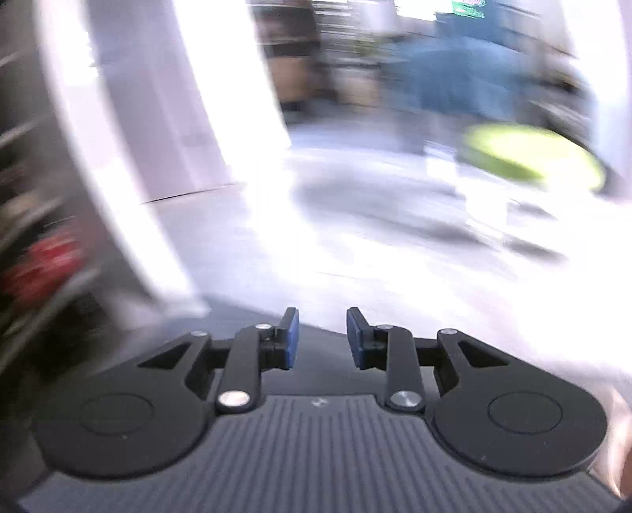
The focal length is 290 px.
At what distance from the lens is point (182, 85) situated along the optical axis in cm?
105.1

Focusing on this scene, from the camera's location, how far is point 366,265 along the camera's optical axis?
1.956ft

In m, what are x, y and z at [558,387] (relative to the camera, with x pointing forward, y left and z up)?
(0.051, -0.059, -0.032)

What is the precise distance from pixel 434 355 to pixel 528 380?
0.033 metres

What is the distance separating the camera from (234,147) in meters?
1.373

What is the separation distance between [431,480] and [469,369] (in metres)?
0.037

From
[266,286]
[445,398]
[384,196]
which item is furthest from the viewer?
[384,196]

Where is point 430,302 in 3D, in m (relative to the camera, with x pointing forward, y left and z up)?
(0.470, -0.182, -0.068)

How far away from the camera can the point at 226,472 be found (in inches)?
1.52

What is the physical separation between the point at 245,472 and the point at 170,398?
0.028m

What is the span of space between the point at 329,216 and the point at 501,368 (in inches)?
30.66

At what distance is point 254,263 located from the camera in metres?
0.709

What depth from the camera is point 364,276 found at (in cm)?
56.9

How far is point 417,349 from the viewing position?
0.089 metres

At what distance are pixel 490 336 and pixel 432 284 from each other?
0.508 feet

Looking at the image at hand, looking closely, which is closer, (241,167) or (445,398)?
(445,398)

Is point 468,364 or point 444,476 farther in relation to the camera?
point 468,364

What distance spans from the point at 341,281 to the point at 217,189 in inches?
42.91

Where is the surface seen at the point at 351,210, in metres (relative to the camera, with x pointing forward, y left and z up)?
(0.824, -0.081, 0.149)

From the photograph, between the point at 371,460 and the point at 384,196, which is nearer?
the point at 371,460

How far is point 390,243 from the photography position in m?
0.641

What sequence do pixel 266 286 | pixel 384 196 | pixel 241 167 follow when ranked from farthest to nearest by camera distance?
1. pixel 241 167
2. pixel 384 196
3. pixel 266 286

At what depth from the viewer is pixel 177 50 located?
3.059ft
